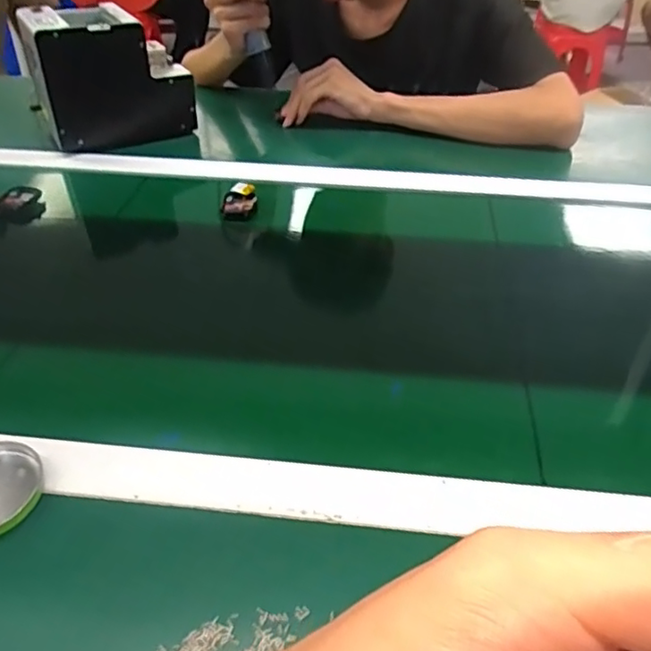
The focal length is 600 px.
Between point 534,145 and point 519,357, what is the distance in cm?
38.6

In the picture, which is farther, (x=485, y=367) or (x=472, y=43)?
(x=485, y=367)

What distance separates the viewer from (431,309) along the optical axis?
108.0 cm

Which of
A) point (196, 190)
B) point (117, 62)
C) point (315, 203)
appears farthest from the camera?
point (315, 203)

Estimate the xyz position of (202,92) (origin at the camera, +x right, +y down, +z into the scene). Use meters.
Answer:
(-0.208, -0.393, 1.007)

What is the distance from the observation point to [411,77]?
0.972 m

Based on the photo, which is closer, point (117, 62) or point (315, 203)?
point (117, 62)

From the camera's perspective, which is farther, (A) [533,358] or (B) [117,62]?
(A) [533,358]

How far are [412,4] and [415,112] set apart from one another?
0.704 ft

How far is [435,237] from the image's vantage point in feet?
3.422

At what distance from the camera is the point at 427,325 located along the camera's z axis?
1.087m

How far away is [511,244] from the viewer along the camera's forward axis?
102.2cm

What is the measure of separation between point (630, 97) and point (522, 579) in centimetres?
268.5

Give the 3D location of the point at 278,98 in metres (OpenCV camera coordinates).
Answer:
(-0.070, -0.339, 0.891)

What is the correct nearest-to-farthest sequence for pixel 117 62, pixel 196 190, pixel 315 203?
pixel 117 62 < pixel 196 190 < pixel 315 203

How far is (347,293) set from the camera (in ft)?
3.352

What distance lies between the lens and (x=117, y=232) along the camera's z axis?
876 millimetres

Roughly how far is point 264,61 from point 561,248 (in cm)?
56.1

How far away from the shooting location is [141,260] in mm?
934

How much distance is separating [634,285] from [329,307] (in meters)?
0.488

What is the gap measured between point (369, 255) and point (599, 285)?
0.380m

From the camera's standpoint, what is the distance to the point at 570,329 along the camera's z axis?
100.8 centimetres

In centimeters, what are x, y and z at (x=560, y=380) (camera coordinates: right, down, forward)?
(40.2, 9.4, 102.0)
